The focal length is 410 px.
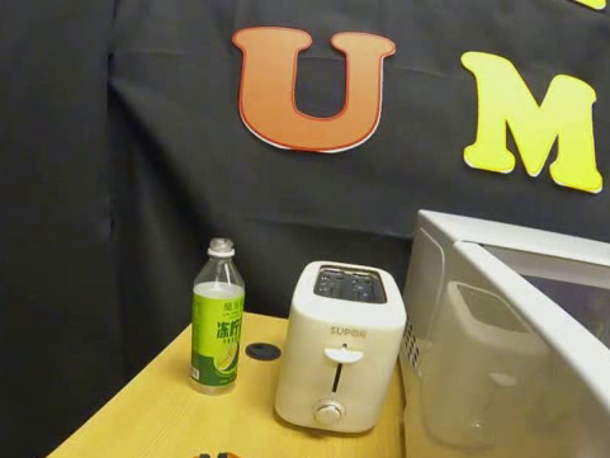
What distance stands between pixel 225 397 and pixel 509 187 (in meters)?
0.682

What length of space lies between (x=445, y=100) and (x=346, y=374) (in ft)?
2.079

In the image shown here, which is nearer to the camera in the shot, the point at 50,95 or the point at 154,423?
the point at 154,423

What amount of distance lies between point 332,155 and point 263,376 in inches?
18.31

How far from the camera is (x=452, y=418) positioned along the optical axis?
257 mm

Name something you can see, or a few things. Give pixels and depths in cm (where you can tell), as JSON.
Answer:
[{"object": "light wooden table", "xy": [129, 438], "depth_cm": 31.8}, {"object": "white microwave oven", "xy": [599, 293]}, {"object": "green label", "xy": [216, 322], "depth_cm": 41.4}, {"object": "white two-slot toaster", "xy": [339, 346], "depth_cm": 36.4}]

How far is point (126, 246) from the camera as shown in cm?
75.0

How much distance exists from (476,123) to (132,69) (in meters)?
0.680

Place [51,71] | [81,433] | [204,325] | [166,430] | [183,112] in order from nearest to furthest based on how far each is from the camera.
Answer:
1. [81,433]
2. [166,430]
3. [204,325]
4. [51,71]
5. [183,112]

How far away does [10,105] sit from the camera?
1.653ft

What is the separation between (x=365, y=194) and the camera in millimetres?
756

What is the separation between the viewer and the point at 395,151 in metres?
0.751

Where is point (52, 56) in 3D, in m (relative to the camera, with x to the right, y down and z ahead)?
(-0.415, -0.367, 0.554)

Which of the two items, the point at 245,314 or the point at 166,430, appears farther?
the point at 245,314

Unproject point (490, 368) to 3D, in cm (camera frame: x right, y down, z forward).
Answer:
(12.0, 9.2, 22.2)

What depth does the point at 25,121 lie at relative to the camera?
534 mm

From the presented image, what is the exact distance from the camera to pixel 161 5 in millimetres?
688

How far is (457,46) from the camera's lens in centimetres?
72.9
